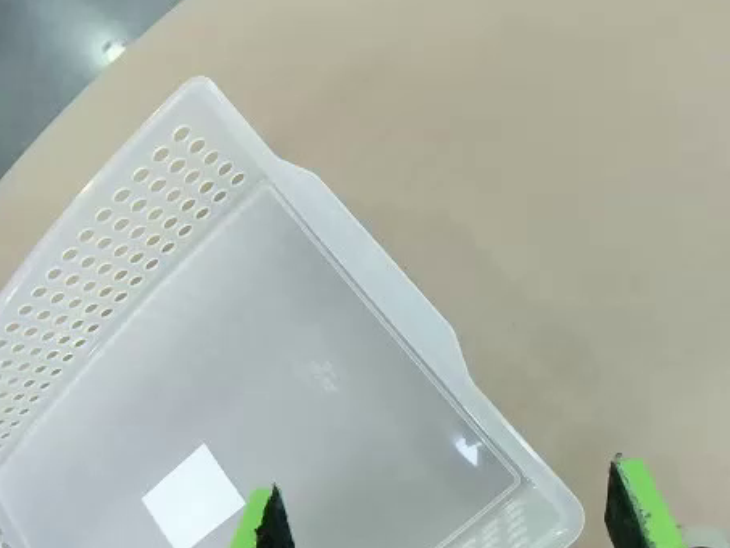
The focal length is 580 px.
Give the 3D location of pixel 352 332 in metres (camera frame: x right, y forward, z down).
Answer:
(-0.006, 0.249, 0.025)

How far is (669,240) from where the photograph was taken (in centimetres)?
23.7

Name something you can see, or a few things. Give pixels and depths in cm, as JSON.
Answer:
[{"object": "white square sticker", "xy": [194, 495], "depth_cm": 24.5}]

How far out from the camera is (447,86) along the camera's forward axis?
26.5cm

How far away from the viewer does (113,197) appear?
8.41 inches

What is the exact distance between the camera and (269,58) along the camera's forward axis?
11.07 inches

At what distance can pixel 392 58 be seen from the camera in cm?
27.2

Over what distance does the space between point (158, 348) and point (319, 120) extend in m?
0.131

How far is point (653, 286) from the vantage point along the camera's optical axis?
0.234 m

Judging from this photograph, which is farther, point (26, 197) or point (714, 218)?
point (26, 197)

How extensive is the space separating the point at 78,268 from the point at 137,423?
0.259 feet

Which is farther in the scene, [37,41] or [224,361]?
[37,41]

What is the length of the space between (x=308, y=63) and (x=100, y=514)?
0.244 meters

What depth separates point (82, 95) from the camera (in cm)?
29.6

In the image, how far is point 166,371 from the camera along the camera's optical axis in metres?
0.258

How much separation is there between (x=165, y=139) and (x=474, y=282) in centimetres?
13.9

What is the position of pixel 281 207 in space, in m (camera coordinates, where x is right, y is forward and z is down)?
(-0.038, 0.263, -0.030)

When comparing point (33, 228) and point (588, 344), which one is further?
point (33, 228)
